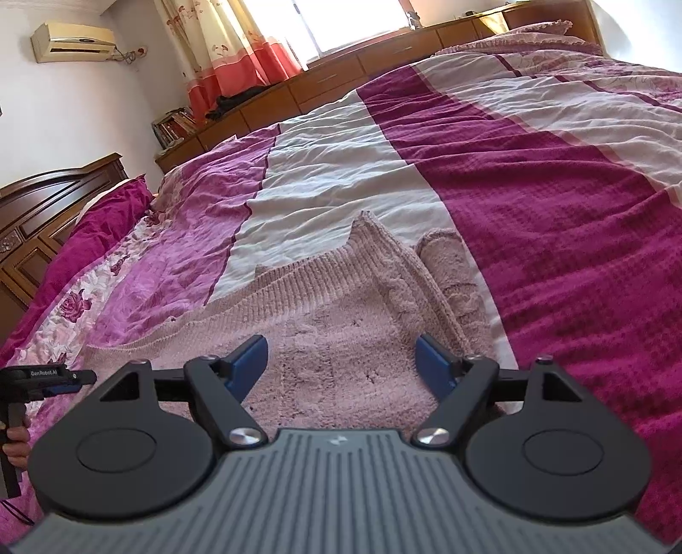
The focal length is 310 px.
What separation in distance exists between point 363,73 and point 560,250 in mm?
2199

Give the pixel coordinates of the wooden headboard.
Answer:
(38, 212)

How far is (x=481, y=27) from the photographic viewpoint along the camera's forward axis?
1.62 meters

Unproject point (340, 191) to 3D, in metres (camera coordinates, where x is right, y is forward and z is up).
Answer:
(0.000, 0.423, 0.100)

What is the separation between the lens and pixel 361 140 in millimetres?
591

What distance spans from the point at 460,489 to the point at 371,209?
328 mm

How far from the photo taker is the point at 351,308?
0.22m

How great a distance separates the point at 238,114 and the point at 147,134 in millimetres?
867

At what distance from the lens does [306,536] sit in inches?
1.29

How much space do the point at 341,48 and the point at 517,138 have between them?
2.56 meters

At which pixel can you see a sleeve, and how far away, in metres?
(448, 264), 0.190 metres

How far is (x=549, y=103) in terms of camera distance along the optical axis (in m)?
0.40

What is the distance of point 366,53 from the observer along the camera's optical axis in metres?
1.87

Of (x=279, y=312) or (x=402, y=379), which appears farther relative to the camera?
(x=279, y=312)

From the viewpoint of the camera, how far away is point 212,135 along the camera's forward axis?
6.891ft

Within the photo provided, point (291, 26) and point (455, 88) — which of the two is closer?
point (455, 88)

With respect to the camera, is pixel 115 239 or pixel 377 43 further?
pixel 377 43

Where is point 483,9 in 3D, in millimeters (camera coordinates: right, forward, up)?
(1257, 1909, 2268)

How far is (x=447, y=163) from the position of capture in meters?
0.34
